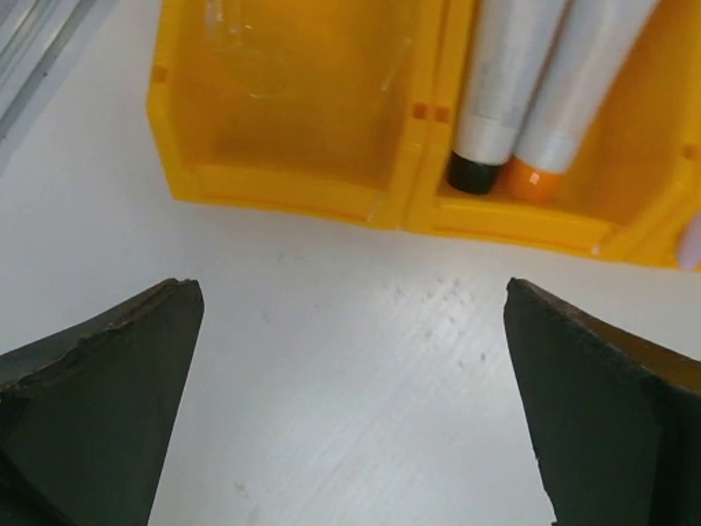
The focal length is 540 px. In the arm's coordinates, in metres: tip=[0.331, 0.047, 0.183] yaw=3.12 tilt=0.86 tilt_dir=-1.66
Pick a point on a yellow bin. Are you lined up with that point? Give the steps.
Yellow bin: at (317, 17)
Where the gripper would land if lowered vertically: (330, 255)
Gap right in the picture ≈ -0.008 m
Gap up in the picture ≈ 0.133 m
Picture right, in the arm's axes = (cos(yaw), sin(yaw)) = (cos(3.12), sin(3.12)) = (-1.000, 0.022)
Picture up, in the arm's axes = (-sin(yaw), cos(yaw)) = (-0.022, -1.000)
Move = gap right · picture right + gap up · picture up = -0.008 · (-1.000, 0.022) + 0.133 · (-0.022, -1.000) = (0.005, -0.133) m
Target = tip + move = (0.331, 0.047) + (0.005, -0.133) = (0.336, -0.086) m
Distance to move = √(0.005² + (-0.133)²) = 0.133 m
Lined up (within 0.02 m)? 0.133 ≥ 0.02, so no
